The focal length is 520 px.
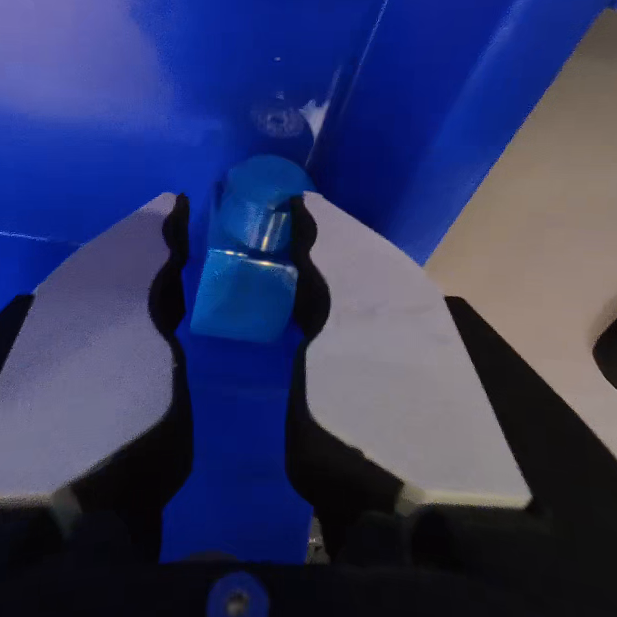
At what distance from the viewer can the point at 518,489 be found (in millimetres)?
70

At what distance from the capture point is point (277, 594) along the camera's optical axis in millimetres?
54

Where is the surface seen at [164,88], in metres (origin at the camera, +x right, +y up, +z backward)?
(-0.041, 0.063, -0.137)

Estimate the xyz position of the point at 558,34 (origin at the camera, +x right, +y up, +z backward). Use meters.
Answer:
(0.041, 0.046, -0.087)

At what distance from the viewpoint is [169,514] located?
148 mm

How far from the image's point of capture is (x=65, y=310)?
85 mm

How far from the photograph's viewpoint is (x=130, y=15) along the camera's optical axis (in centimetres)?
12.0

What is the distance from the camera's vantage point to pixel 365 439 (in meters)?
0.073

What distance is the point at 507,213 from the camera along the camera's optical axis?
0.192 metres

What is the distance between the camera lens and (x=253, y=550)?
0.152 meters

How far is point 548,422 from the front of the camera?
0.079m
